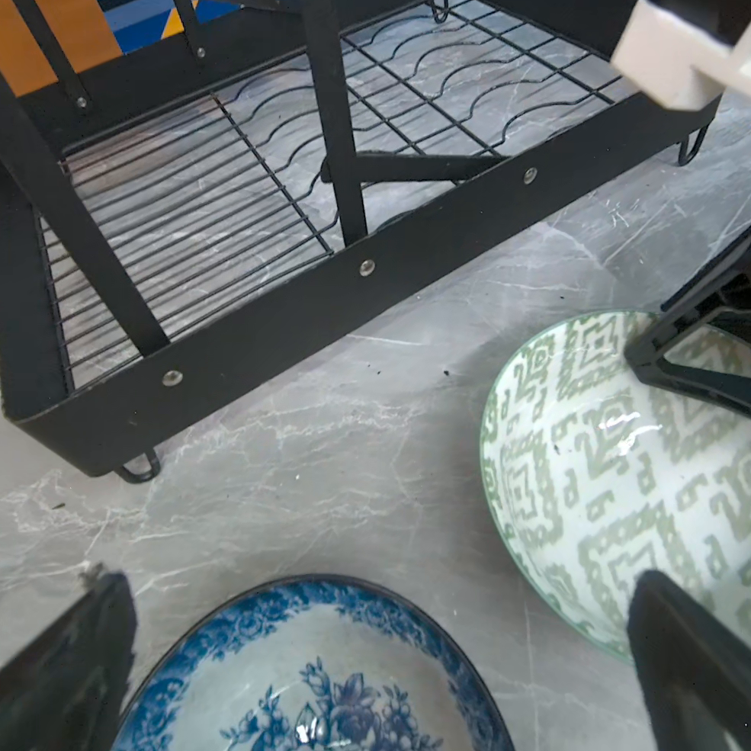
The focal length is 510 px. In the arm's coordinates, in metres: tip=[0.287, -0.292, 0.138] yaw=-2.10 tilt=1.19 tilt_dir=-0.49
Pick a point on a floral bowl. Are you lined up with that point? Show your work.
Floral bowl: pixel (306, 693)
Where the gripper would land if lowered vertically: (412, 681)
Gap right in the picture ≈ -0.038 m
Gap up in the picture ≈ 0.000 m
Picture right, in the arm's axes = (cos(yaw), sin(yaw)) = (cos(-2.10), sin(-2.10)) = (-0.505, -0.863)
Picture up, in the arm's axes = (-sin(yaw), cos(yaw)) = (0.863, -0.505)
Move = gap right · picture right + gap up · picture up = -0.038 · (-0.505, -0.863) + 0.000 · (0.863, -0.505) = (0.019, 0.033) m
Goal = tip + move = (0.287, -0.292) + (0.019, 0.033) = (0.306, -0.259) m
Distance to move = √(0.019² + 0.033²) = 0.038 m
Lined up (within 0.02 m)? 0.038 ≥ 0.02, so no
